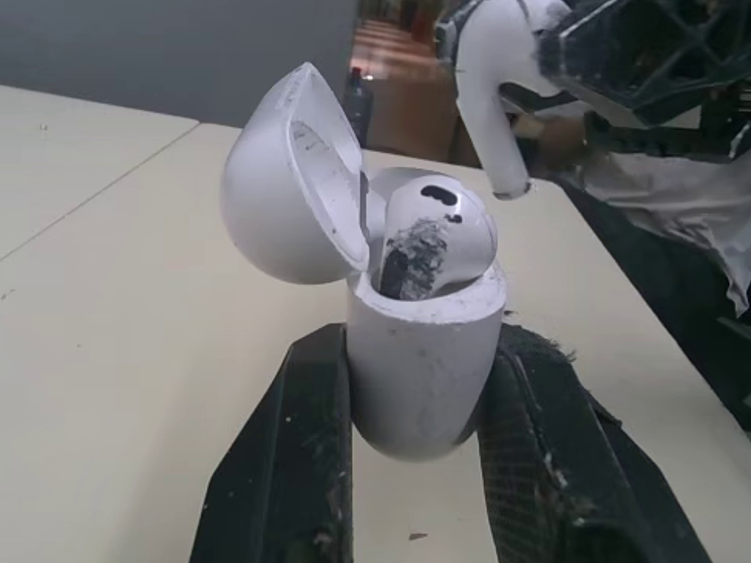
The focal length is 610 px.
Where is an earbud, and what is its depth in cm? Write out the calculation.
Position in the image: (442, 242)
Edge pixels: (385, 234), (496, 245)
Size in the image = √((496 - 385)² + (245 - 234)²) = 112 px
Physical size ≈ 1.4 cm
Depth = focal length × physical size / size in the image = 610 × 1.4 / 112 = 7.6 cm
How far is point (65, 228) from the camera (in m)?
0.38
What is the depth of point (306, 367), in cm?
7.5
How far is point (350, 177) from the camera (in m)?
0.08
